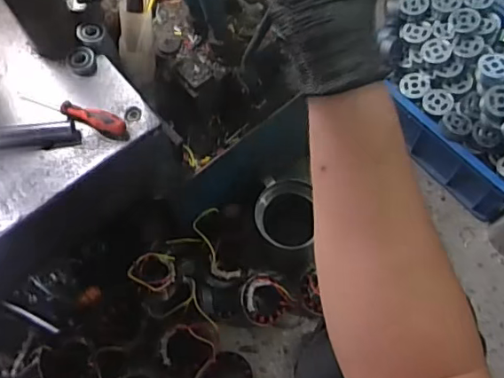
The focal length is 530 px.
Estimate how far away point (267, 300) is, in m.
0.92
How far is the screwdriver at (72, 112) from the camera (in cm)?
63.1
